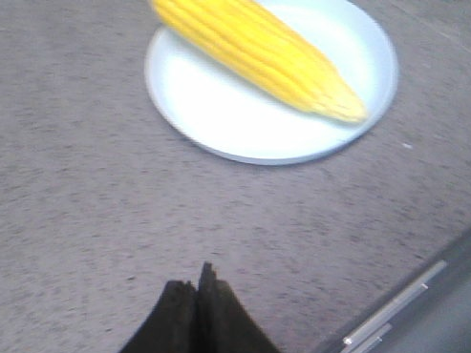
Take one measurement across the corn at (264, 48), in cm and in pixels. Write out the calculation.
True span ≈ 4.5 cm
Edges: (246, 78), (282, 22)
Span in pixels = sqrt((282 - 246)^2 + (78 - 22)^2) = 67 px
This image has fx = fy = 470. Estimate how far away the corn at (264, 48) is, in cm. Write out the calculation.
Depth = focal length * true span / span in pixels = 470 * 4.5 / 67 = 31.6 cm
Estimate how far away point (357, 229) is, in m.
0.301
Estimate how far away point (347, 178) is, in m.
0.321
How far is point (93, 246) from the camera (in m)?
0.309
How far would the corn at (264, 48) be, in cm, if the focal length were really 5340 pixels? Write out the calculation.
Depth = focal length * true span / span in pixels = 5340 * 4.5 / 67 = 358.7 cm
